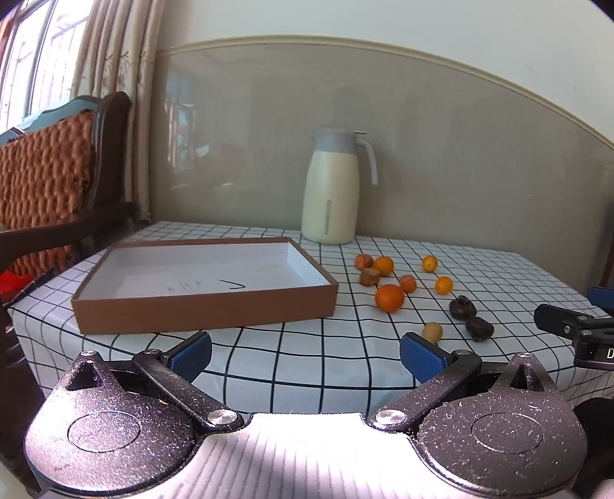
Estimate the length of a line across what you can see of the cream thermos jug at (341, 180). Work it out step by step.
Actual size ≈ 26.8 cm
Opposite edges: (333, 244), (348, 130)
Apparent size = √((348 − 333)² + (244 − 130)²) = 115 px
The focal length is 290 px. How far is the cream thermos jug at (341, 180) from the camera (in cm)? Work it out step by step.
Depth = focal length × actual size ÷ apparent size = 290 × 26.8 ÷ 115 = 67.6 cm
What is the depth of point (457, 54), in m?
0.607
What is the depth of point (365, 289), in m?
0.460
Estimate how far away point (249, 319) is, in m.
0.331
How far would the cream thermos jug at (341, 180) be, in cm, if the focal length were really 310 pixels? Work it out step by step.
Depth = focal length × actual size ÷ apparent size = 310 × 26.8 ÷ 115 = 72.2 cm
